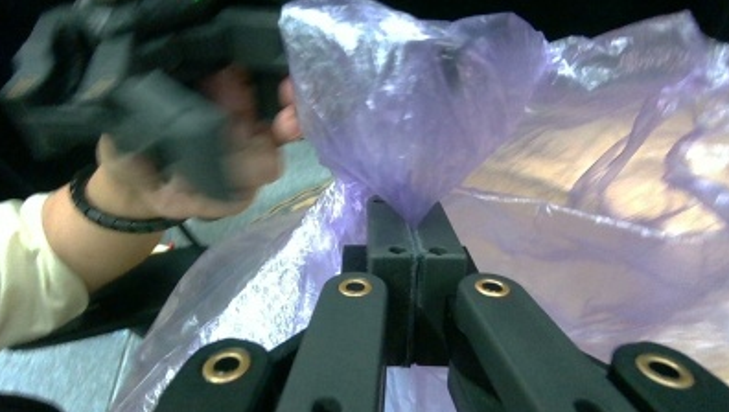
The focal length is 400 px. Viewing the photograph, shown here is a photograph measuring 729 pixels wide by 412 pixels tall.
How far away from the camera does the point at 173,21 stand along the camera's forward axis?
15.5cm

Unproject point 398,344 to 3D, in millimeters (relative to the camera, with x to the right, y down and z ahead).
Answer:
(7, 29, 84)

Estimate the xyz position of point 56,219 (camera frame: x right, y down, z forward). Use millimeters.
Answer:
(-266, 12, 339)

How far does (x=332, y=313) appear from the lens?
0.215 ft

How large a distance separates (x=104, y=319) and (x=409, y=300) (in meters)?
0.46

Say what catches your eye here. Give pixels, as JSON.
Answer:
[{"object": "bag", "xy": [413, 103]}]

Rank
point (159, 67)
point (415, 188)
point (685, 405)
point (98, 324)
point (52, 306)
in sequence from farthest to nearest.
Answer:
point (98, 324), point (52, 306), point (159, 67), point (415, 188), point (685, 405)

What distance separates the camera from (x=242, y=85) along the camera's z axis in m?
0.19

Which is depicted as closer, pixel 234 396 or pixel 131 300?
pixel 234 396

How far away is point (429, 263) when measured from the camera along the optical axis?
80 millimetres

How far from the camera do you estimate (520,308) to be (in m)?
0.07

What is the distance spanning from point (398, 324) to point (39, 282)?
0.41 m

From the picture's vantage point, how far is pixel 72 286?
14.58 inches

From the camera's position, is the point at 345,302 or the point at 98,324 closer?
the point at 345,302

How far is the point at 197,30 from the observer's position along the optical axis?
6.32 inches

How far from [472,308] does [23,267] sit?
1.380 feet

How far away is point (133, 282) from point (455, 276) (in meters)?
0.45

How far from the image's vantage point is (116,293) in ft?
1.42
